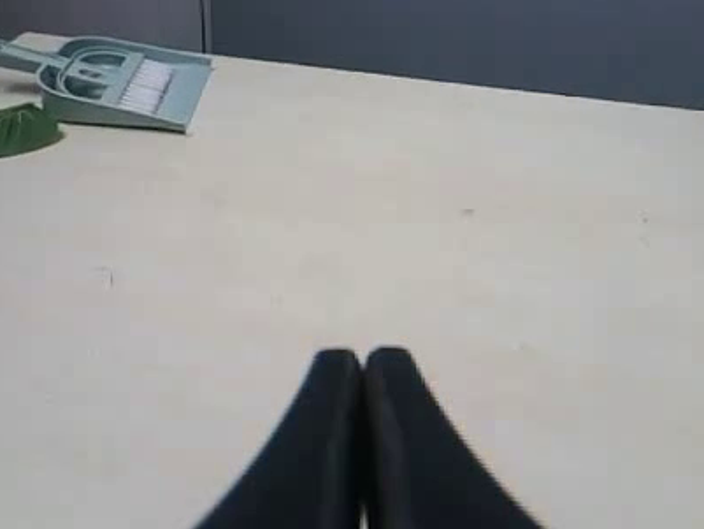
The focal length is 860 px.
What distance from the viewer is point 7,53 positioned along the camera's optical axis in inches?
23.83

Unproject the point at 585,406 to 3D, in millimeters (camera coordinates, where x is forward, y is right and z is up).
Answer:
(388, 102, -62)

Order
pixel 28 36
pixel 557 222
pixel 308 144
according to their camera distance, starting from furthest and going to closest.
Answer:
pixel 28 36 > pixel 308 144 > pixel 557 222

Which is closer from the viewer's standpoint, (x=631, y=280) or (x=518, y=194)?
(x=631, y=280)

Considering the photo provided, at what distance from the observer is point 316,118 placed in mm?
619

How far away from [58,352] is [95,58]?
0.310 m

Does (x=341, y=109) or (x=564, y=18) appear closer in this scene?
(x=341, y=109)

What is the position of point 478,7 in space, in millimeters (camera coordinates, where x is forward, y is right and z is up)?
(900, 135, 272)

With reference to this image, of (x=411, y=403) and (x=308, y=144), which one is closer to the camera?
(x=411, y=403)

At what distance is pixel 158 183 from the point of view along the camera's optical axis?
1.735 feet

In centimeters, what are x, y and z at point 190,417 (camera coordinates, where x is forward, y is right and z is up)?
(37.1, -6.8, -6.3)

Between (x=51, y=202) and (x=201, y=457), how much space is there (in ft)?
0.725

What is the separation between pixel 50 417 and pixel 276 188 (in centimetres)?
21.3

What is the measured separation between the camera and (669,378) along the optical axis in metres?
0.406

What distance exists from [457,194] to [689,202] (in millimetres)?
145

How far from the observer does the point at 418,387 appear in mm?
105

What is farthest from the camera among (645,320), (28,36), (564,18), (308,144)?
(564,18)

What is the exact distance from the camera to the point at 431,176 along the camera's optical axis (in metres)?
0.554

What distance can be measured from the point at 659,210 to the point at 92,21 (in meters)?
0.699

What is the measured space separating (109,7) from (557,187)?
0.625 metres

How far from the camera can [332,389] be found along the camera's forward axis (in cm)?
10.3

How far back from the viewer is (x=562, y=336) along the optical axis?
42.7 cm

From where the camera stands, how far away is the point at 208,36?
97.8cm
